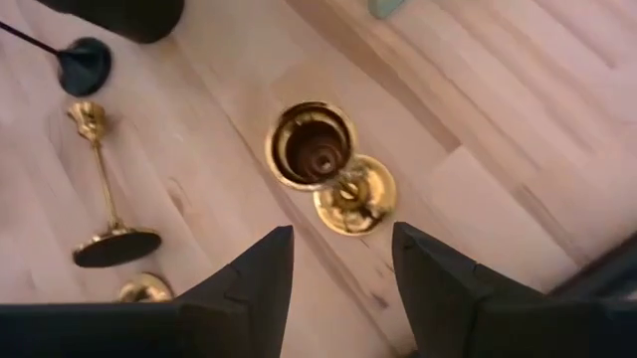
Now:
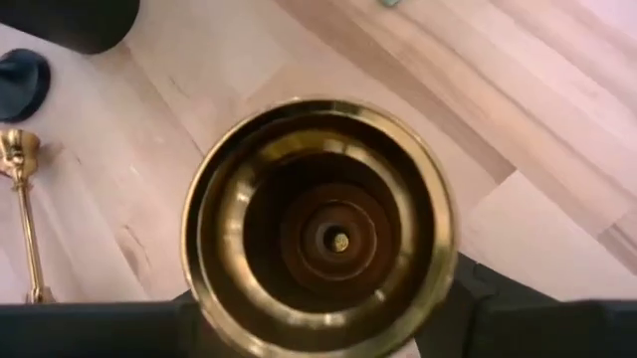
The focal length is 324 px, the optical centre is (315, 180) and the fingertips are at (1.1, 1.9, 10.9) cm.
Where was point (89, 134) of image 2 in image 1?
[143, 107]
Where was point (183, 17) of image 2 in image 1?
[220, 16]
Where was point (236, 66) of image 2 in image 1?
[261, 58]
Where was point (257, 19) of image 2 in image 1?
[278, 21]
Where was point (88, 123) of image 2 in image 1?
[142, 99]
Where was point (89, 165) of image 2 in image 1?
[143, 131]
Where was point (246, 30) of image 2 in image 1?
[269, 29]
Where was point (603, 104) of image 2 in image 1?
[525, 100]
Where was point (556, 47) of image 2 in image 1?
[499, 57]
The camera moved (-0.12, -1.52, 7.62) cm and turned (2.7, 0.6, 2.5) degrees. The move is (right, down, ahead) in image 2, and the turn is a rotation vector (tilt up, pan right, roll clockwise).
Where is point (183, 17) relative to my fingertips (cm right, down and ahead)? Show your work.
Same point in image 1: (220, 16)
Lens distortion: small
With the camera's turn undone = (220, 16) rotated by (-2.7, -0.6, -2.5) degrees = (212, 39)
Parallax in x = 212 - 183 = 29 px
Pixels from centre = 212 - 315 = -103 px
Depth = (focal length * move right - pixels from centre * move ahead) / parallax = (324 * (-0.12) - (-103) * 7.62) / 29 = (-38.88 - (-784.86)) / 29 = 745.98 / 29 = 25.7 cm
Right of the camera ~ -10.6 cm
Down from the camera ~ -13.1 cm
From the fingertips = (right, down, depth) - fingertips = (-10.6, -13.1, 25.7) - (1.1, 1.9, 10.9) = (-11.7, -15.0, 14.8) cm
Would closing now pinch that exact spot? no
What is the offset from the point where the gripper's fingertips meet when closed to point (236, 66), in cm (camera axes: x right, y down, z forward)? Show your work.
Same point in image 1: (261, 58)
Lens distortion: small
With the camera's turn undone = (261, 58) rotated by (-2.7, -0.6, -2.5) degrees = (254, 77)
Parallax in x = 254 - 236 = 18 px
Pixels from centre = 254 - 315 = -61 px
Depth = (focal length * move right - pixels from centre * move ahead) / parallax = (324 * (-0.12) - (-61) * 7.62) / 18 = (-38.88 - (-464.82)) / 18 = 425.94 / 18 = 23.7 cm
Right of the camera ~ -5.8 cm
Down from the camera ~ -8.5 cm
From the fingertips = (right, down, depth) - fingertips = (-5.8, -8.5, 23.7) - (1.1, 1.9, 10.9) = (-6.9, -10.4, 12.8) cm
Would closing now pinch that exact spot? no
